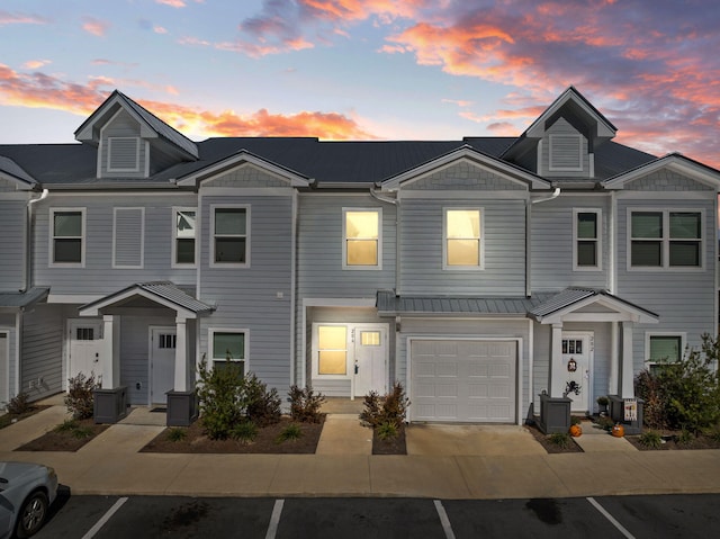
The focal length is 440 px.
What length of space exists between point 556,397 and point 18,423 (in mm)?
15018

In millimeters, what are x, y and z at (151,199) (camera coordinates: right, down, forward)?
(-6712, -2243, 14070)

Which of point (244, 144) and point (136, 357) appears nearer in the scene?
point (136, 357)

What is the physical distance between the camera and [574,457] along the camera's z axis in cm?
1026

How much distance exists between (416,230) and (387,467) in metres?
6.53

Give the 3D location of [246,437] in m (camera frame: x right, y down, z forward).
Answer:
(-2.85, 4.23, 11.03)

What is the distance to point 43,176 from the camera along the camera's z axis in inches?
603

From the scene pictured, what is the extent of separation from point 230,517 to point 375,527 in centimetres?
261

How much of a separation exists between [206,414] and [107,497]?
2935mm

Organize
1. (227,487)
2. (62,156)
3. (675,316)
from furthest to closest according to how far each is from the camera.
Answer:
(62,156) → (675,316) → (227,487)

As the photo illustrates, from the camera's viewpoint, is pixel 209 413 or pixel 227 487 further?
pixel 209 413

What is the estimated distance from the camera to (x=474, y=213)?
42.7 feet

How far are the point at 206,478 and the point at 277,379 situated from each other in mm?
4069

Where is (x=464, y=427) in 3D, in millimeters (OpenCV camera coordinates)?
(2914, 4410, 12250)

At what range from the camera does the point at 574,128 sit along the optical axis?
13.9 metres

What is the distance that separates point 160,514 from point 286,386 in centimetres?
534

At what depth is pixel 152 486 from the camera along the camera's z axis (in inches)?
348

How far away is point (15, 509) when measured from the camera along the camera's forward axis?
6.89 meters

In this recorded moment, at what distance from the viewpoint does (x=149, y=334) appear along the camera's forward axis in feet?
47.1

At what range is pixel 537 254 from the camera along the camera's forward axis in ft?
43.8

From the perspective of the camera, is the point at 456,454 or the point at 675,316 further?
the point at 675,316

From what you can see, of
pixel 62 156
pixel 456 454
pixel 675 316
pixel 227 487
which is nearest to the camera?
pixel 227 487

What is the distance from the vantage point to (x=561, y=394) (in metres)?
11.8
